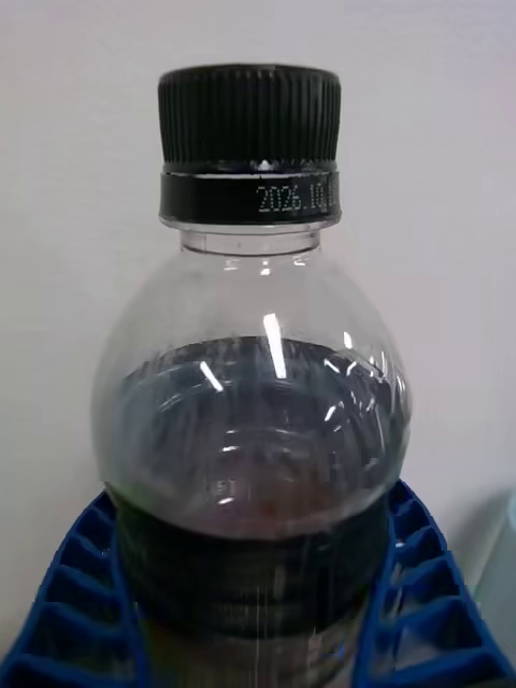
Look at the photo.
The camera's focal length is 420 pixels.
Say the depth of the spot at pixel (354, 159).
=> Roughly 18.6 centimeters.
Say the depth of the spot at pixel (479, 470).
=> Roughly 33.6 centimeters.
Say the depth of the spot at pixel (416, 94).
=> Roughly 18.4 centimeters.
Say the depth of the spot at pixel (436, 478).
=> Roughly 31.6 centimeters.
Say the depth of the spot at pixel (489, 541).
=> Roughly 34.9 centimeters.
